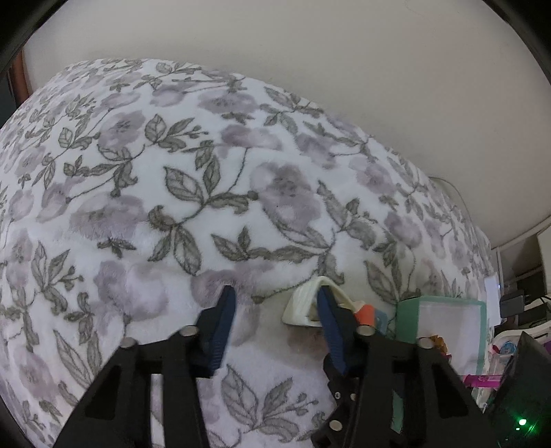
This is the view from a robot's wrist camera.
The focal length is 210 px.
[request] how far is the spot at pixel (x=335, y=267) from the spot at pixel (x=224, y=331) in real life
In meters, please. Round it.
[reply] 0.13
[request] The spot at pixel (x=281, y=321) is how far from the camera? In meters, please. Round it.
[reply] 0.15
[request] i need the depth for the spot at pixel (x=224, y=331)
In meters, please. Round it.
[reply] 0.08
[request] Tell which is farther away: the spot at pixel (x=118, y=239) or the spot at pixel (x=314, y=204).
[reply] spot at pixel (x=314, y=204)
[request] Say the depth of the spot at pixel (x=165, y=312). In meters, please. Round it.
[reply] 0.13
